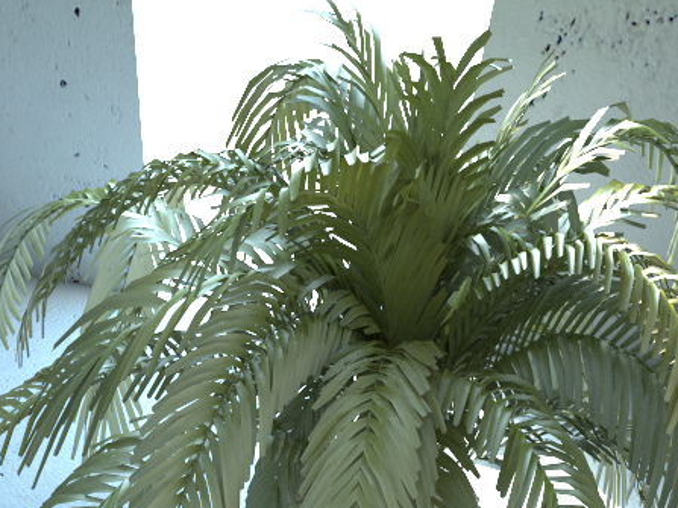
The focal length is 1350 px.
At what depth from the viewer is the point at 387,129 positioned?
1.66 m

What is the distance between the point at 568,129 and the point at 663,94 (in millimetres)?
930

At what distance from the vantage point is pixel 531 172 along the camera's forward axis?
169 centimetres

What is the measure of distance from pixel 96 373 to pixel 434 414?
0.37 meters

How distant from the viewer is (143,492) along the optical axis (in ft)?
4.33

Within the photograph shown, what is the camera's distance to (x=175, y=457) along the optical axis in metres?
1.31

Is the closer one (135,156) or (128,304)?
(128,304)

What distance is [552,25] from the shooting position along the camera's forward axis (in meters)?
2.47

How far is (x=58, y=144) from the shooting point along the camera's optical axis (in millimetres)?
2913

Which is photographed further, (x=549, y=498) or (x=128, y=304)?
(x=128, y=304)

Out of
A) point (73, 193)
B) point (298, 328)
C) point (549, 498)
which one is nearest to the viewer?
point (549, 498)

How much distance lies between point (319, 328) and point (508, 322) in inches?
10.0

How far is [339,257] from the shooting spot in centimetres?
166

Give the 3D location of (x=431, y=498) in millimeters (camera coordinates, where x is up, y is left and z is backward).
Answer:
(-273, -103, -1511)

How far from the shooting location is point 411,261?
1.57 m

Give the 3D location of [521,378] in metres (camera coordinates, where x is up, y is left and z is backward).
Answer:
(-0.14, -0.20, -1.50)

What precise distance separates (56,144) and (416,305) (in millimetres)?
1504

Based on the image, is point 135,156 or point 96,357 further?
point 135,156

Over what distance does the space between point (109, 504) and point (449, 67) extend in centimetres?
56

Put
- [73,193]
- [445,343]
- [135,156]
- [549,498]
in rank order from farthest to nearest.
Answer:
[135,156], [73,193], [445,343], [549,498]

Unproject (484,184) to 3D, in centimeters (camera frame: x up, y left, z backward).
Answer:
(8, -17, -164)

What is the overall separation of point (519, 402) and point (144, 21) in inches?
57.2

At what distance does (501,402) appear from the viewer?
144cm
